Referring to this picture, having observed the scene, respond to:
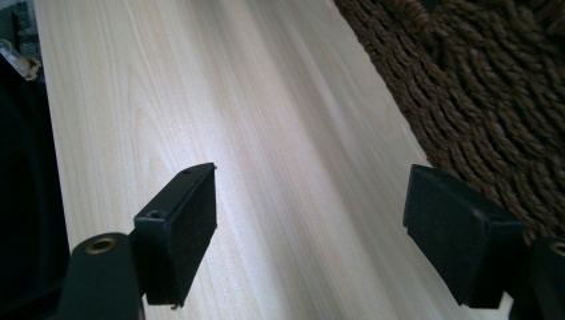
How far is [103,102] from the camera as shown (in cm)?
22.7

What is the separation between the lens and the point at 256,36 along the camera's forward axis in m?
0.24

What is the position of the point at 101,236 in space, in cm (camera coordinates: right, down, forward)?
(-4.3, 1.8, 6.8)

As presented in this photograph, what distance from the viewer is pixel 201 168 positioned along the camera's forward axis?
9.5cm

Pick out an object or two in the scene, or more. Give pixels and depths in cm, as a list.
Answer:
- basket wall (481,100): 13.3 cm

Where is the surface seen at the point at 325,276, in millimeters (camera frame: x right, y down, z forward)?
(27, 71, 176)

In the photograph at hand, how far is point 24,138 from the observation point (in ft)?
0.93

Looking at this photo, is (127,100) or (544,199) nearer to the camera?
(544,199)

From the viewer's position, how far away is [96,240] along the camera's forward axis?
0.07 m

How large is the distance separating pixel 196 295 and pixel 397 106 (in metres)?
0.18

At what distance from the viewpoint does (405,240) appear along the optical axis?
0.591 feet

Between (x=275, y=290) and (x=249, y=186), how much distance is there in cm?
6.8

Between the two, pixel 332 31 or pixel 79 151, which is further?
pixel 332 31

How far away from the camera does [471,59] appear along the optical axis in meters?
0.13

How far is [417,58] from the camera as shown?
169 mm

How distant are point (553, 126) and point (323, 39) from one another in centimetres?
16.8

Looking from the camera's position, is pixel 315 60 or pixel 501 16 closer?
pixel 501 16

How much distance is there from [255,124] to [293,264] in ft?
0.33
